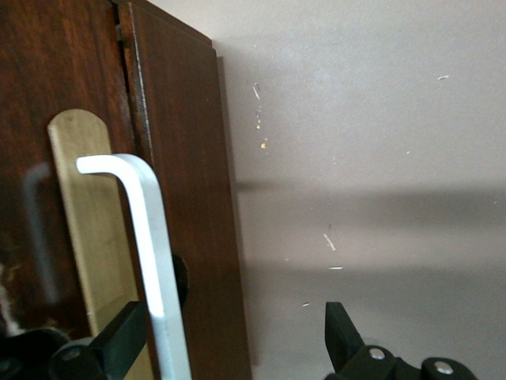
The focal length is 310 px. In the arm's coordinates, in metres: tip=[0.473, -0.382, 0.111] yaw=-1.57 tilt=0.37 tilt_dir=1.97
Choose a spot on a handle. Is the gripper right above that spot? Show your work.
Handle: pixel (136, 174)
Spot straight below the gripper: (288, 234)
Gap right in the image ≈ -0.026 m
Gap up in the image ≈ 0.078 m
Image right, in the arm's axes = (cos(yaw), sin(yaw)) = (cos(-1.57), sin(-1.57)) = (0.001, -1.000)
Image up, in the arm's axes = (-sin(yaw), cos(yaw)) = (1.000, 0.001)
Move = gap right × image right + gap up × image up = -0.026 × (0.001, -1.000) + 0.078 × (1.000, 0.001) = (0.078, 0.026) m
New position = tip + move = (0.473, -0.382) + (0.078, 0.026) = (0.551, -0.356) m
Distance to move = √(0.078² + 0.026²) = 0.082 m
Lined up (within 0.02 m)? 0.082 ≥ 0.02, so no
